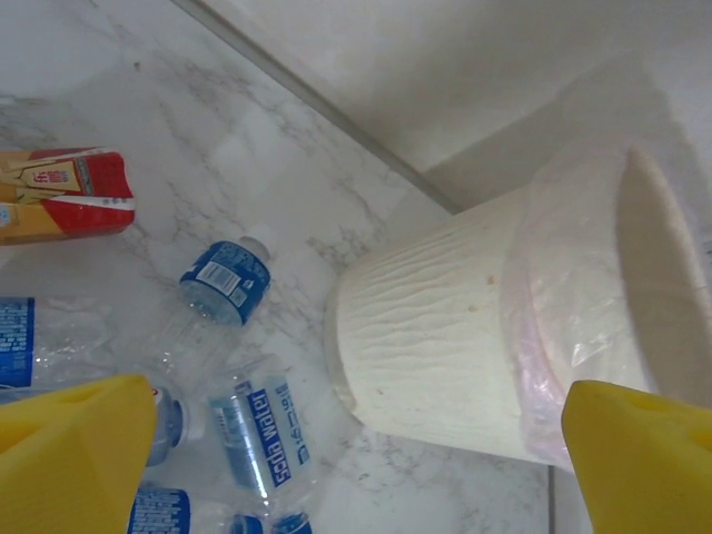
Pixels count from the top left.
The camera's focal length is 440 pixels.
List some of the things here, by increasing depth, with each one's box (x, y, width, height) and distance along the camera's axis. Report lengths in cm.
- clear plastic bottle: [0, 297, 116, 90]; 25.7 cm
- red and orange carton: [0, 148, 135, 97]; 28.7 cm
- clear plastic bottle: [0, 382, 205, 85]; 31.2 cm
- white trash can: [325, 141, 387, 326]; 31.2 cm
- clear plastic bottle: [207, 357, 107, 177]; 33.7 cm
- clear plastic bottle: [120, 235, 151, 158]; 37.5 cm

